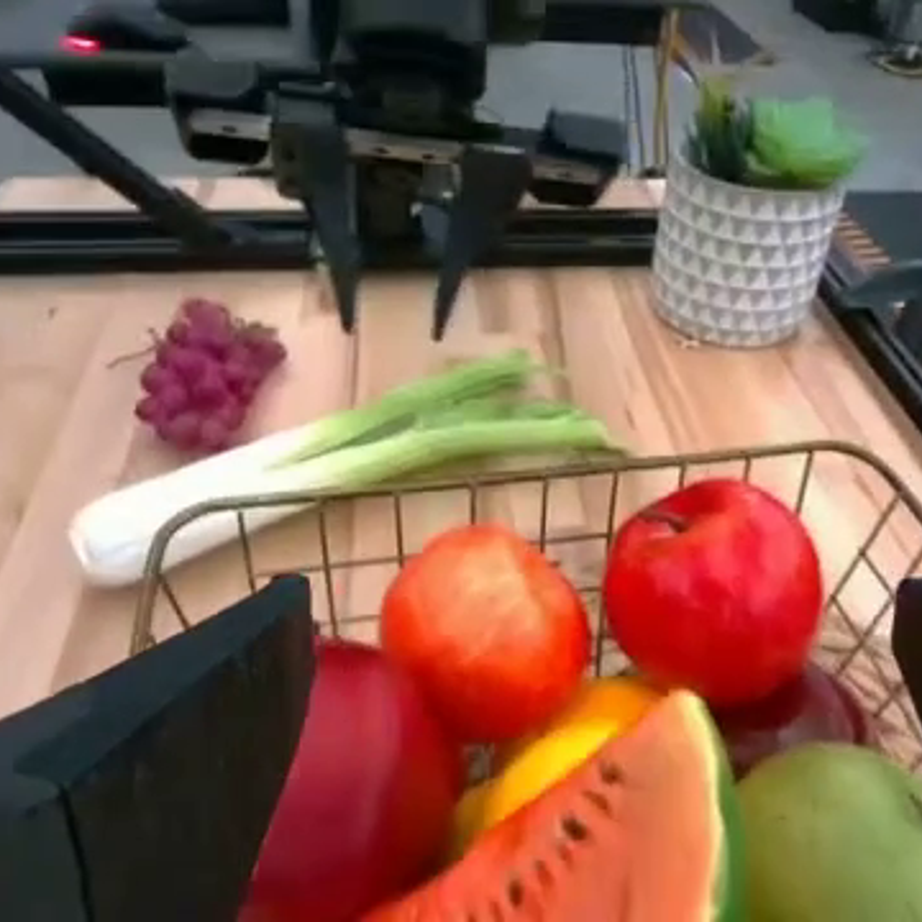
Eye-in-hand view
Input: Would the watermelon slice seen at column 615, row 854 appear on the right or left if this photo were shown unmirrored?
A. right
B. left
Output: A
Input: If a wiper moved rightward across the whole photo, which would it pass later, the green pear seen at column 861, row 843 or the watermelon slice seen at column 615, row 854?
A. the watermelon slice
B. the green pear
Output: B
